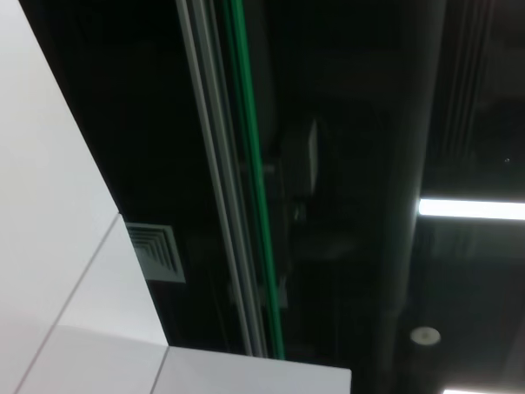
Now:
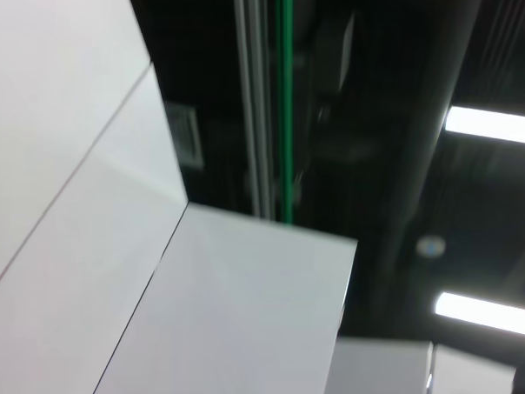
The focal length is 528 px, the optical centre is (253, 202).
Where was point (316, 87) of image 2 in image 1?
[289, 192]
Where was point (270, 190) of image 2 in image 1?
[256, 298]
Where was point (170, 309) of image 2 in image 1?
out of view
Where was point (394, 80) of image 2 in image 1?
[362, 178]
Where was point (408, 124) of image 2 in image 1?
[383, 218]
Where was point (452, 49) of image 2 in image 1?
[413, 144]
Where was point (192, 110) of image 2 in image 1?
[168, 228]
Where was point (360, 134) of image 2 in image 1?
[337, 231]
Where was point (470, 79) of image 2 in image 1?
[435, 170]
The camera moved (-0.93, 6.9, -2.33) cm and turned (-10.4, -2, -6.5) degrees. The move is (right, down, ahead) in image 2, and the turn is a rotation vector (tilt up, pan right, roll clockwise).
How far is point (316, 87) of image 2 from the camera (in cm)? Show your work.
In image 1: (289, 192)
Lens distortion: small
Without the rotation = (289, 192) rotated by (10.4, 2, 6.5) degrees = (315, 100)
Disparity in y = 100 - 87 = 13 px
Pixels from centre = 100 - 202 = -102 px
Depth = (focal length × move down - pixels from centre × move ahead) / disparity = (528 × 6.9 - (-102) × (-2.33)) / 13 = (3643.2 - 237.66) / 13 = 3405.54 / 13 = 262.0 cm
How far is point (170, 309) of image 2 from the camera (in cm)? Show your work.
In image 1: out of view, so can't triangulate
Estimated depth ≈ 103.3 cm
